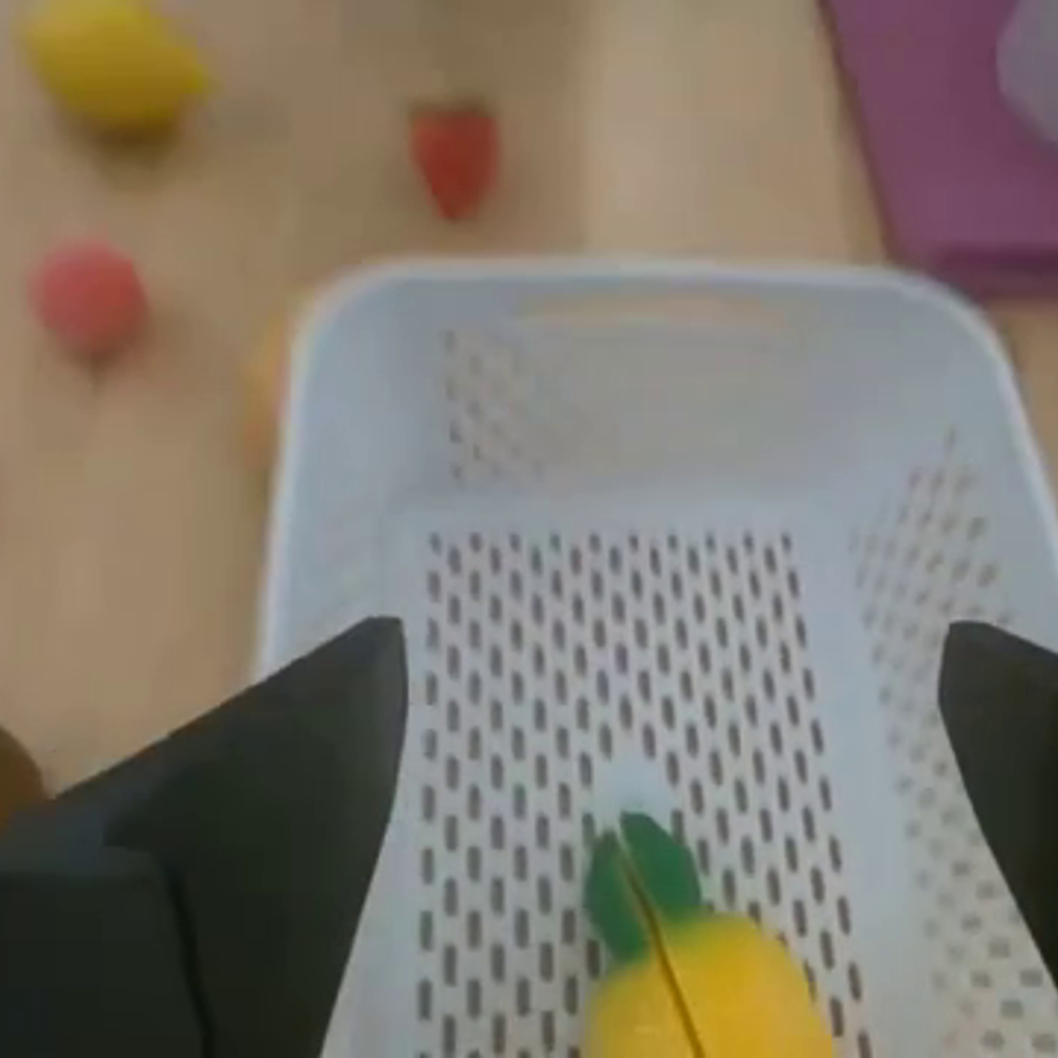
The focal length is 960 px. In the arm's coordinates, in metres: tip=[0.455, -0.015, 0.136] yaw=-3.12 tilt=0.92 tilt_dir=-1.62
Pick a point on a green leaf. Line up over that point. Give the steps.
Green leaf: pixel (662, 871)
Spot straight below the gripper: (561, 910)
Error right in the picture ≈ 0.020 m
Error up in the picture ≈ 0.005 m
Picture right, in the arm's axes = (cos(yaw), sin(yaw)) = (cos(-3.12), sin(-3.12)) = (-1.000, -0.022)
Picture up, in the arm's axes = (-sin(yaw), cos(yaw)) = (0.022, -1.000)
Move = error right * picture right + error up * picture up = 0.020 * (-1.000, -0.022) + 0.005 * (0.022, -1.000) = (-0.020, -0.005) m
Goal = tip + move = (0.455, -0.015) + (-0.020, -0.005) = (0.435, -0.020) m
Length of the move = sqrt((-0.020)^2 + (-0.005)^2) = 0.021 m
Lined up before moving (within 0.02 m)? 0.021 >= 0.02, so no
